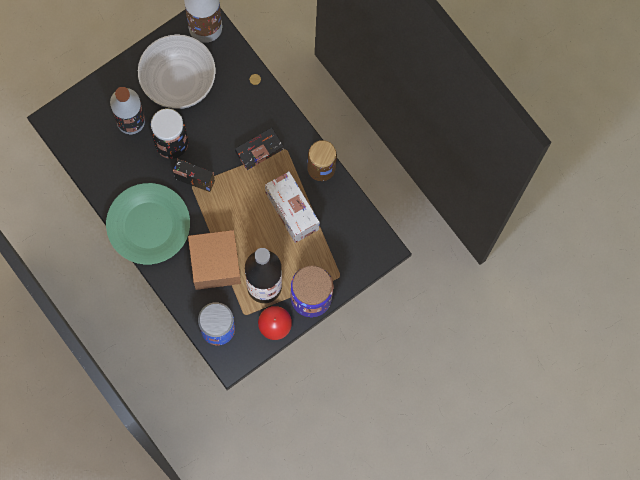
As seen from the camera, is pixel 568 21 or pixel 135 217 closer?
pixel 135 217

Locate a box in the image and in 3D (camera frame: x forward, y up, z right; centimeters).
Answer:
(292, 207), at (336.0, 7.0, -5.9)

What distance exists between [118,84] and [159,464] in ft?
2.856

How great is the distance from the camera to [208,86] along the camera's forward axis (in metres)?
3.462

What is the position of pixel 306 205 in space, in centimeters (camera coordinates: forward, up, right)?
(336.1, 7.4, -2.9)

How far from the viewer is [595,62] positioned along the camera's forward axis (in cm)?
453.5

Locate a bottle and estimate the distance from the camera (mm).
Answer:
[127,110], 3330 mm

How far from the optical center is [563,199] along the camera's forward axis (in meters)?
4.436

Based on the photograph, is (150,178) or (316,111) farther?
(316,111)

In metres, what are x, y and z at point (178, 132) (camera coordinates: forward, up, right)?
(3.321, 0.229, -0.301)

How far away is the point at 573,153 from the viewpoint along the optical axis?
446.9 cm

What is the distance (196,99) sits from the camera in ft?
11.366

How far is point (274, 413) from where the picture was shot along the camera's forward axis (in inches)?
168.38

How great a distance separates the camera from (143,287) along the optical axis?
14.278 ft

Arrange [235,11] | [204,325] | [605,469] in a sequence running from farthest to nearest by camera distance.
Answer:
1. [235,11]
2. [605,469]
3. [204,325]

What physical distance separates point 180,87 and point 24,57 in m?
1.161

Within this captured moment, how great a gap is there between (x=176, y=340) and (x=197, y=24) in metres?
1.178

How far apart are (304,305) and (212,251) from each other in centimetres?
23.5

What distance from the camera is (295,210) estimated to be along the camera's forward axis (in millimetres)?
3358
